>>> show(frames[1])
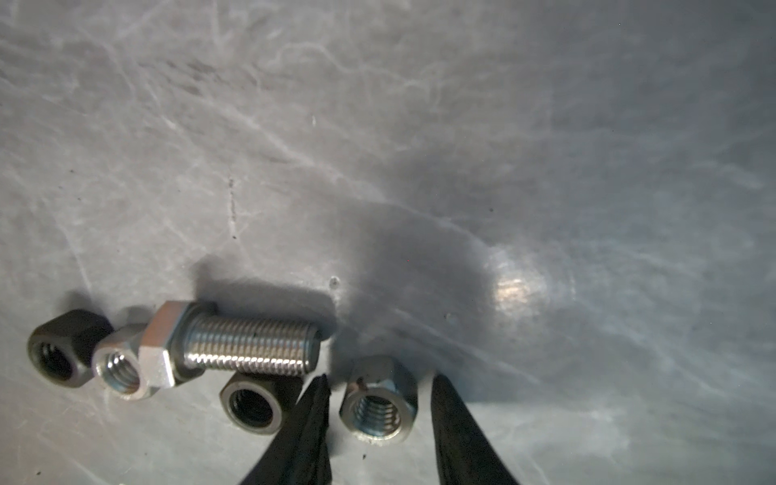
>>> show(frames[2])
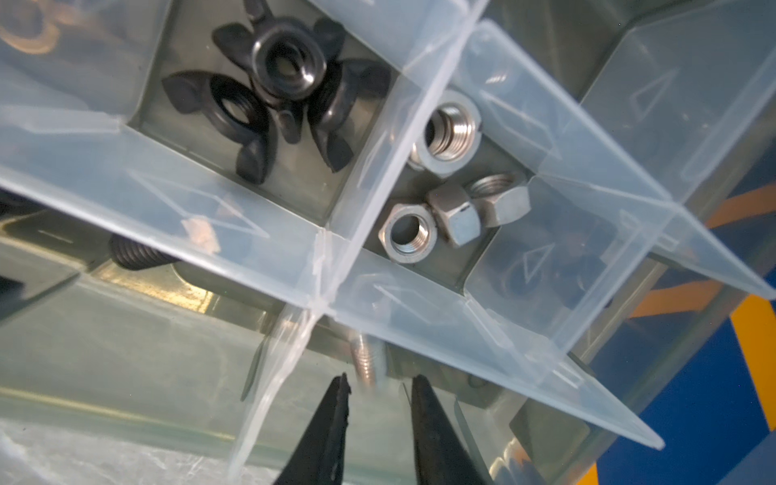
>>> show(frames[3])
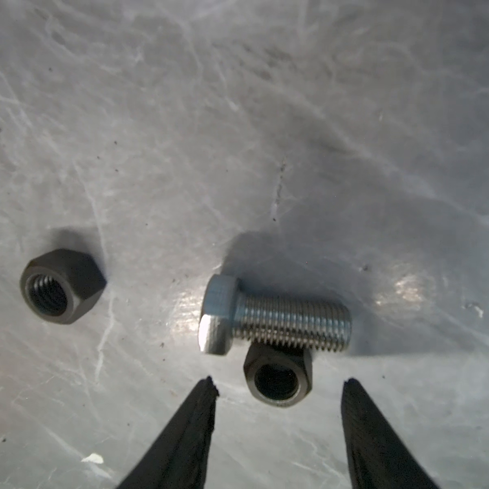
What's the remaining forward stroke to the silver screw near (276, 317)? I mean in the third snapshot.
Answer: 0.3 inches.
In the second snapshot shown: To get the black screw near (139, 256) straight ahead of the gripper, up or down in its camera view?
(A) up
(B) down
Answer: (A)
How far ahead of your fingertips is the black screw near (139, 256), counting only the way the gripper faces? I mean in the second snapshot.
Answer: 0.7 inches.
